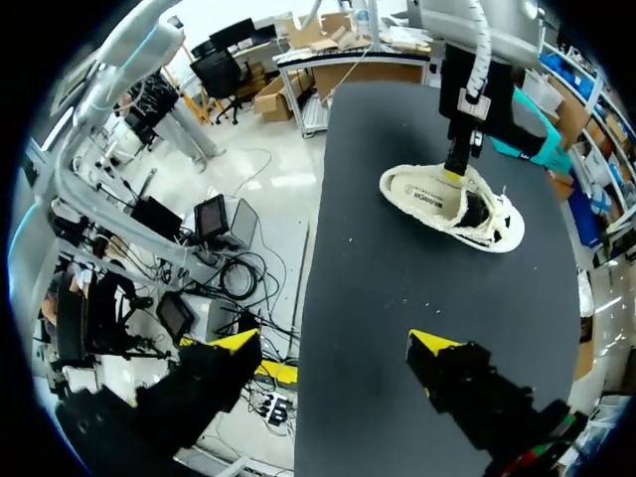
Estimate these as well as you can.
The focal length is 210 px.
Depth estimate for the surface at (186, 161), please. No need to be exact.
175 centimetres.

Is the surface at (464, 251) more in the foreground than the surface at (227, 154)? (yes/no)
Yes.

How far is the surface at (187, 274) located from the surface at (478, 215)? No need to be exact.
124 centimetres.

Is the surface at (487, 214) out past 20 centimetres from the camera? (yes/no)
Yes.

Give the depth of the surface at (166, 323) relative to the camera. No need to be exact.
77 centimetres.

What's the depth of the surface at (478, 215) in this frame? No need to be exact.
25 centimetres.

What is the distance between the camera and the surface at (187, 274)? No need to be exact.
95 centimetres.

